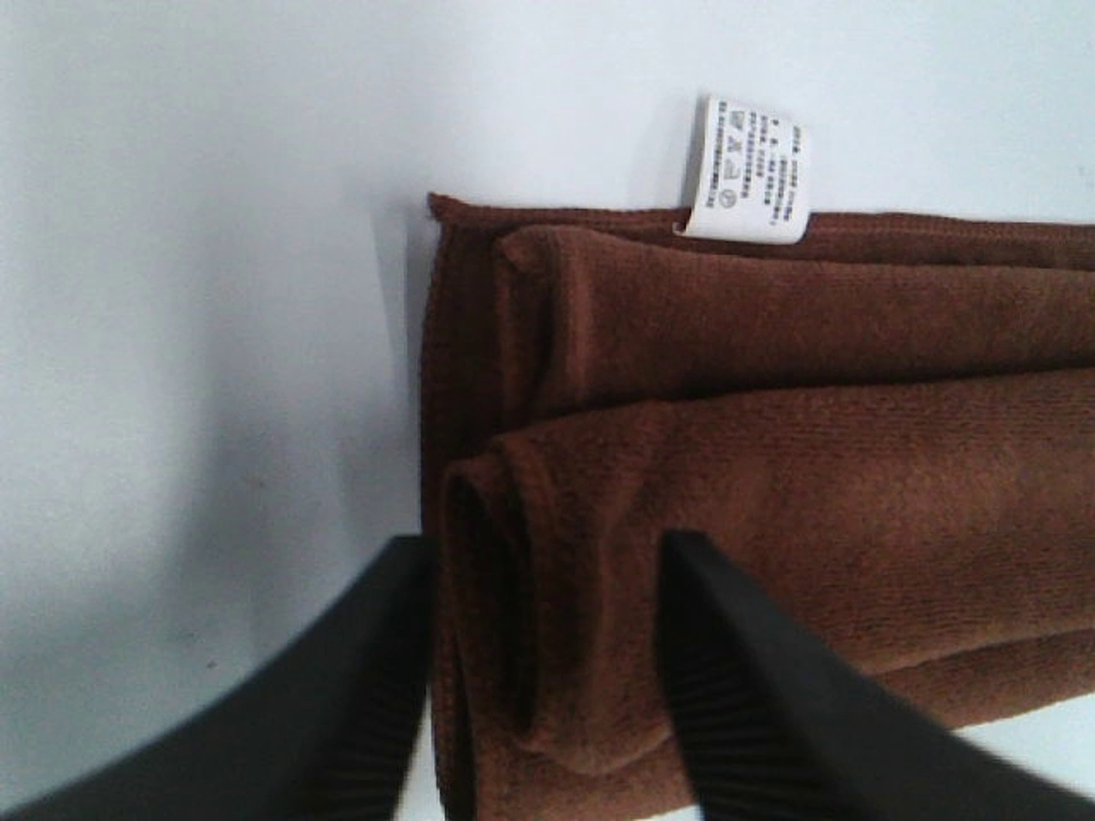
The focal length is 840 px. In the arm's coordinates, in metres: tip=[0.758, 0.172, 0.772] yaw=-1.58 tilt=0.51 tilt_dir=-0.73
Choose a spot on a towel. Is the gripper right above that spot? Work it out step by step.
Towel: at (883, 454)
Spot straight below the gripper: (535, 589)
Offset right in the picture ≈ 0.073 m
Offset up in the picture ≈ 0.018 m
Picture right, in the arm's axes = (cos(yaw), sin(yaw)) = (cos(-1.58), sin(-1.58)) = (-0.009, -1.000)
Picture up, in the arm's axes = (-sin(yaw), cos(yaw)) = (1.000, -0.009)
Move = offset right × picture right + offset up × picture up = 0.073 × (-0.009, -1.000) + 0.018 × (1.000, -0.009) = (0.017, -0.073) m
Target = tip + move = (0.758, 0.172) + (0.017, -0.073) = (0.775, 0.099) m
Length of the move = √(0.017² + (-0.073)²) = 0.075 m
Lined up (within 0.02 m)? 0.075 ≥ 0.02, so no
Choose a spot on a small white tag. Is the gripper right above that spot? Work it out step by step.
Small white tag: at (750, 192)
Spot straight below the gripper: (535, 589)
Offset right in the picture ≈ 0.061 m
Offset up in the picture ≈ 0.072 m
Picture right, in the arm's axes = (cos(yaw), sin(yaw)) = (cos(-1.58), sin(-1.58)) = (-0.009, -1.000)
Picture up, in the arm's axes = (-sin(yaw), cos(yaw)) = (1.000, -0.009)
Move = offset right × picture right + offset up × picture up = 0.061 × (-0.009, -1.000) + 0.072 × (1.000, -0.009) = (0.071, -0.062) m
Target = tip + move = (0.758, 0.172) + (0.071, -0.062) = (0.829, 0.110) m
Length of the move = √(0.071² + (-0.062)²) = 0.094 m
Lined up (within 0.02 m)? 0.094 ≥ 0.02, so no
